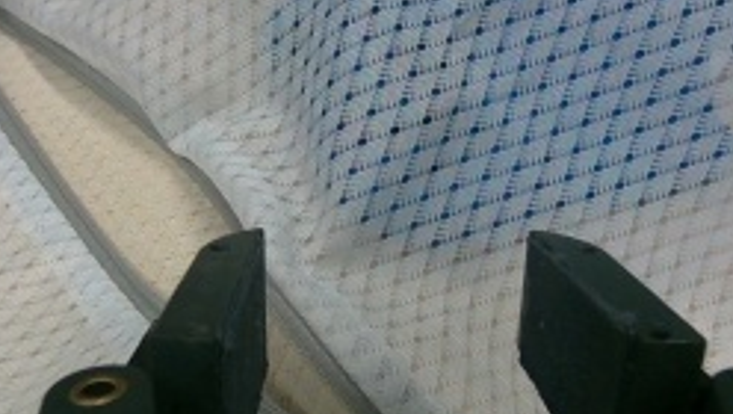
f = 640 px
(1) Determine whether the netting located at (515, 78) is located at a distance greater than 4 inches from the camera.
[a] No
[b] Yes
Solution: b
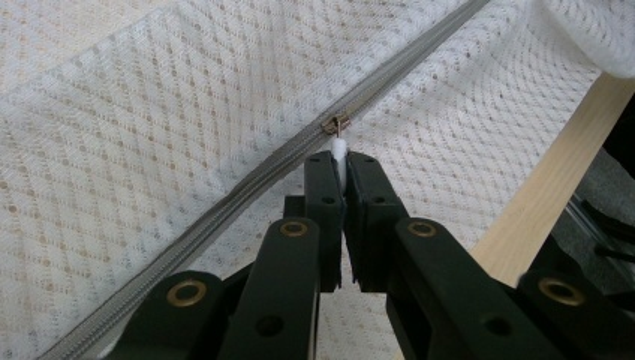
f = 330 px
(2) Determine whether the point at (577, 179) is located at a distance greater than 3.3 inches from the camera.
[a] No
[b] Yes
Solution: b
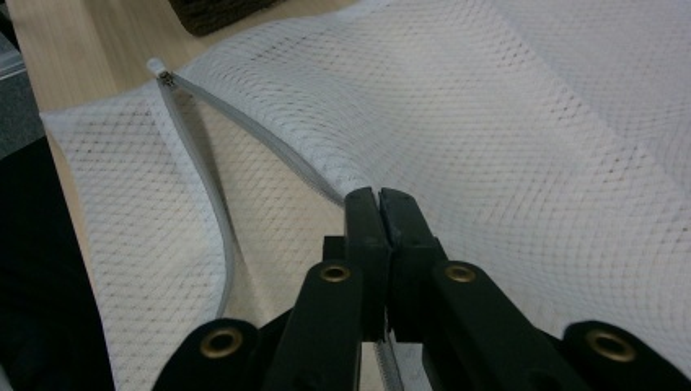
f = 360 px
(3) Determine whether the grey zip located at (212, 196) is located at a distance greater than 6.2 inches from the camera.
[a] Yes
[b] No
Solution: a
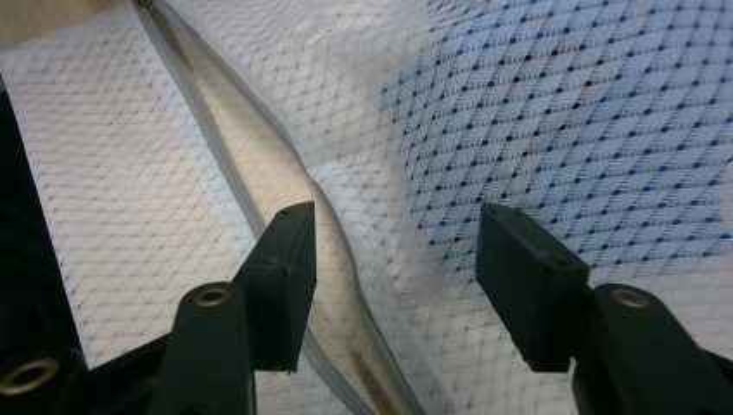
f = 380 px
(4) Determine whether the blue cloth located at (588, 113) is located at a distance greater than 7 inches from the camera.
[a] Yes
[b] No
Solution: b
